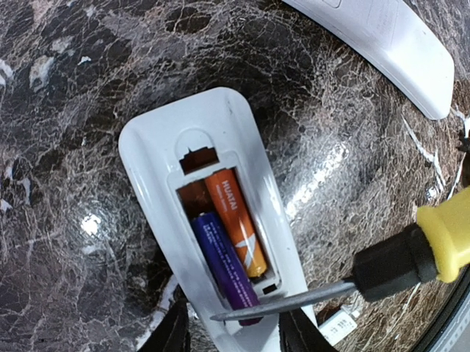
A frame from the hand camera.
1. Rotate the picture 90 degrees anticlockwise: which edge, top or bottom, is the white remote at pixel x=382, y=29 now closer to?
top
2. If a robot told to pick up whichever of the white remote or the purple battery at pixel x=224, y=263 is on the right grabbed the wrong one, which did it grab?
the purple battery
